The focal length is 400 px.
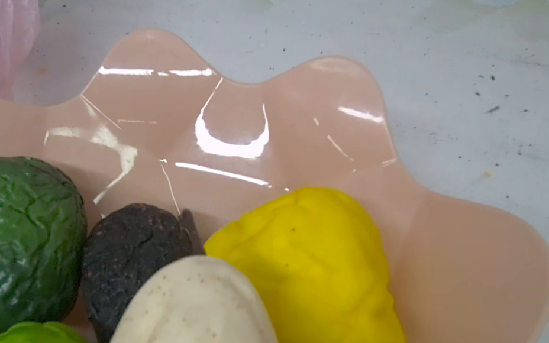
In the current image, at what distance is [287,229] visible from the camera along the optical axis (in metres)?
0.122

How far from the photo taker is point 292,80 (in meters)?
0.190

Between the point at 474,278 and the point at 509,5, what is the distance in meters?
0.269

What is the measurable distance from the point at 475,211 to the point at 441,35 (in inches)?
8.09

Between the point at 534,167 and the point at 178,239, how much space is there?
0.209m

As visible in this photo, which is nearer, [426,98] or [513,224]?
[513,224]

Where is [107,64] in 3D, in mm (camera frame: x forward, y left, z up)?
(192, 82, 47)

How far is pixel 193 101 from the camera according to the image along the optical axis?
0.650 ft

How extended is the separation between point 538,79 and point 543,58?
0.021m

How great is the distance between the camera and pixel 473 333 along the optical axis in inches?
5.30

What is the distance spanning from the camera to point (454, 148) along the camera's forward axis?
0.258 m

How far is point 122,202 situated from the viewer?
190 millimetres

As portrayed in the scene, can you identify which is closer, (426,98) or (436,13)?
(426,98)

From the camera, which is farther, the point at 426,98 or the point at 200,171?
the point at 426,98

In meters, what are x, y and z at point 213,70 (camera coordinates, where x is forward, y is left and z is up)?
(0.198, 0.031, 0.044)

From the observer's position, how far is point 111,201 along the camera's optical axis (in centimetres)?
18.8

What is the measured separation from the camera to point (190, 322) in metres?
0.081

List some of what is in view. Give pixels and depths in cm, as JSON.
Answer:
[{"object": "yellow lemon", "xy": [311, 289], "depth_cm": 11.7}]
